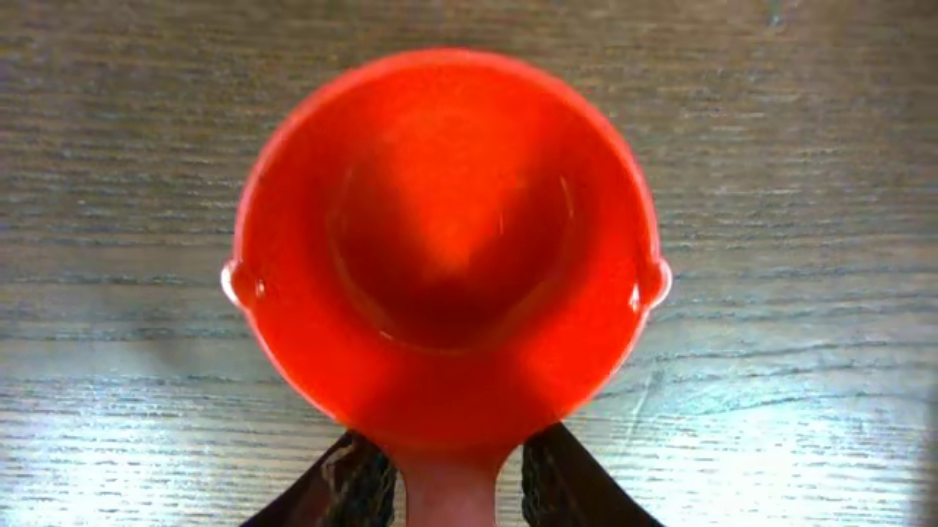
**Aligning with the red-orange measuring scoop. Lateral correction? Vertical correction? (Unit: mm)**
3 mm left and 29 mm up.

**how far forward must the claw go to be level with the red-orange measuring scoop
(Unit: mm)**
12 mm.

